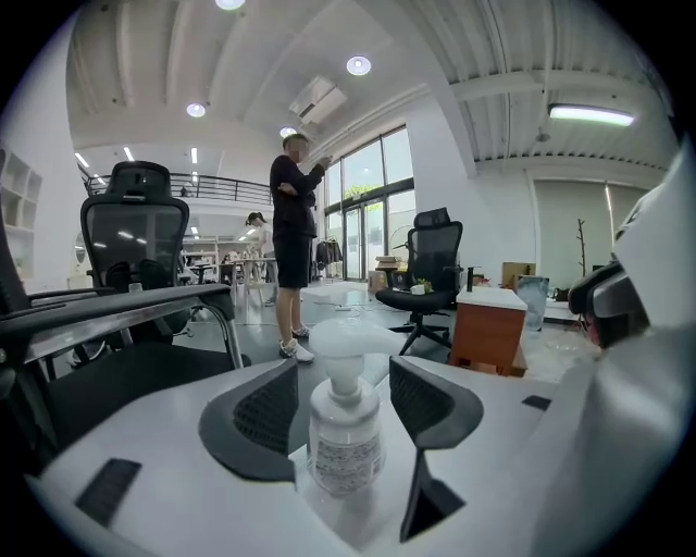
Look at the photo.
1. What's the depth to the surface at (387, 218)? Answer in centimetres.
Approx. 403.1 cm
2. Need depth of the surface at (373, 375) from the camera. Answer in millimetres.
Approx. 918 mm
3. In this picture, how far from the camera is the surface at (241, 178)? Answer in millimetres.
Approx. 4558 mm
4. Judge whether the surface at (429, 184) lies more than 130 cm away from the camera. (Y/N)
Y
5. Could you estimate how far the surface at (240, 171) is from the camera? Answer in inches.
Approx. 175.2 in
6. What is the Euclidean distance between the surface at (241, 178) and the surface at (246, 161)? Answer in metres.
Approx. 0.657 m
